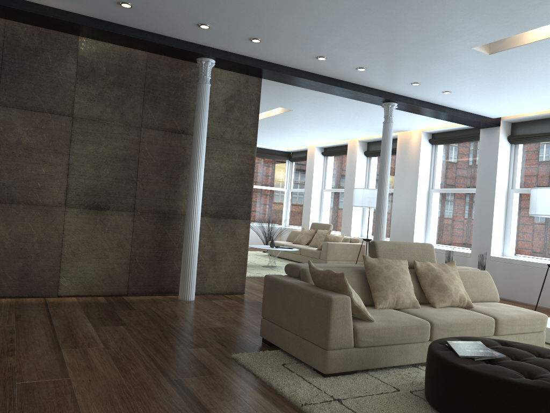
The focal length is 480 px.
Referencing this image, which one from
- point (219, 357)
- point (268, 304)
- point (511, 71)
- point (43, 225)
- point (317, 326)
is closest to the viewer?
point (317, 326)

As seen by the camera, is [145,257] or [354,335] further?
[145,257]

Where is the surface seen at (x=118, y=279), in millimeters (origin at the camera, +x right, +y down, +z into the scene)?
(-1827, 852, 5577)

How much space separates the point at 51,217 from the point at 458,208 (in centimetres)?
719

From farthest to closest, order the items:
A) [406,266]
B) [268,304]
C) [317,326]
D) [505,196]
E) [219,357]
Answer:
1. [505,196]
2. [406,266]
3. [268,304]
4. [219,357]
5. [317,326]

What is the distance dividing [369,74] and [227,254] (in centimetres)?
297

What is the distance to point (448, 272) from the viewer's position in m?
4.54

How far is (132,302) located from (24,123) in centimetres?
224

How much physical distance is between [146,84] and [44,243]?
2.15m

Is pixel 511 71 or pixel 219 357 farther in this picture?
pixel 511 71

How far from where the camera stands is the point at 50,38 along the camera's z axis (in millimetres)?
5150

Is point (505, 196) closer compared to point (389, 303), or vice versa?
point (389, 303)

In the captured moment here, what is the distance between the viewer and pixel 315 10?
4344 millimetres

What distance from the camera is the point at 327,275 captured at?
3491 millimetres

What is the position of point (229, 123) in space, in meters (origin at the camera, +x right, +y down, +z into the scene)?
(-0.60, -1.07, 6.19)

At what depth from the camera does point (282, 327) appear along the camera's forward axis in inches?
151

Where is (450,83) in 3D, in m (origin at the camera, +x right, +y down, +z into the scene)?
(2.30, -1.61, 6.24)

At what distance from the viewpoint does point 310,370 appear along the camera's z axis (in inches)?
136

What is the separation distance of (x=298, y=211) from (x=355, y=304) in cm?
1082

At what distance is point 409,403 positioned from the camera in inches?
117

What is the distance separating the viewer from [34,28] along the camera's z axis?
508 cm

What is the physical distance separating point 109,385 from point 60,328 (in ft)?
4.62

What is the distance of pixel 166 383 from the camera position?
3031mm
